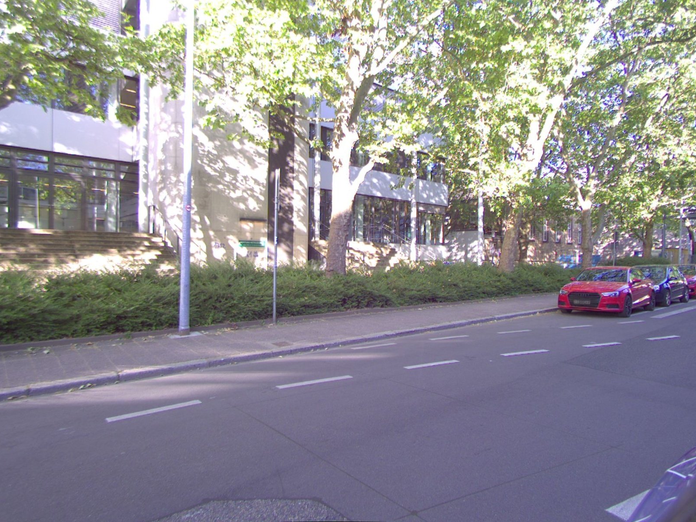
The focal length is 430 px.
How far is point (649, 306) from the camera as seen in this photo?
46.8 feet

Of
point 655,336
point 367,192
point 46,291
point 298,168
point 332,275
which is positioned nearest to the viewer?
point 46,291

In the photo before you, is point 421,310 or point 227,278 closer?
point 227,278

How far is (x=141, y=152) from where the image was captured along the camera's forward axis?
52.2 ft

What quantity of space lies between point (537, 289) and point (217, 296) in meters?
13.6

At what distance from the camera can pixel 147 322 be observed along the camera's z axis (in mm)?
7758

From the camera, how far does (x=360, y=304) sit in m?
11.4

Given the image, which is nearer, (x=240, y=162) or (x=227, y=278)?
(x=227, y=278)

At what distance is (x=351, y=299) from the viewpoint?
11206 millimetres

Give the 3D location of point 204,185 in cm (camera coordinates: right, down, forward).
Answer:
(-556, -280, 1655)

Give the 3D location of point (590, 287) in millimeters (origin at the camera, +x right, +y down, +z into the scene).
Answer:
(6928, 730, 12570)

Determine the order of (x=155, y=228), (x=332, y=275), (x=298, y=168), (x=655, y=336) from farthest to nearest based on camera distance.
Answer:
(x=298, y=168)
(x=155, y=228)
(x=332, y=275)
(x=655, y=336)

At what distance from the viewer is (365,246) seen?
22483 millimetres

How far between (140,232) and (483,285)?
12575mm

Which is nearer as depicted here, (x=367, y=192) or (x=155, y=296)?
(x=155, y=296)

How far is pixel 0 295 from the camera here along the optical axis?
22.0ft

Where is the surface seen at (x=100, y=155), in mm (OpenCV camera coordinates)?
(-10746, -4403, 18343)

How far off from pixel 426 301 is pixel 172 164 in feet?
35.2

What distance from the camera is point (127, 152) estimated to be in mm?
19063

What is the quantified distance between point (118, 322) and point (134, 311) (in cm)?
33

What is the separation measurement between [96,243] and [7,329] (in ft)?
26.7

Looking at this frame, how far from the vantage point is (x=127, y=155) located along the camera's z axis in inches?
750

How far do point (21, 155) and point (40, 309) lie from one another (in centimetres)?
1839
